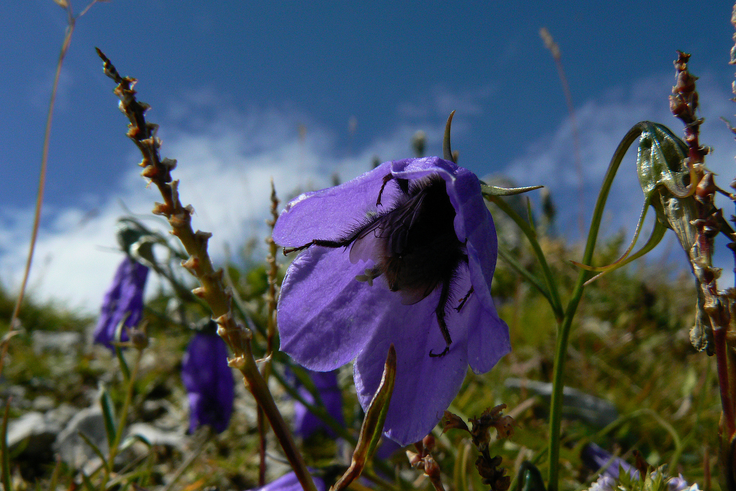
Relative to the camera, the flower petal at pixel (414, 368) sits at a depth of 68 mm.
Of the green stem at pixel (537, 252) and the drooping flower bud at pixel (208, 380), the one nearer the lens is the green stem.
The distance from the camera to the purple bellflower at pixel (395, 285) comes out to 73 mm.
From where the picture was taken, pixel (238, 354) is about 56 mm away.
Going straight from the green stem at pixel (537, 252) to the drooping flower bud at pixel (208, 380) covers 83 mm.
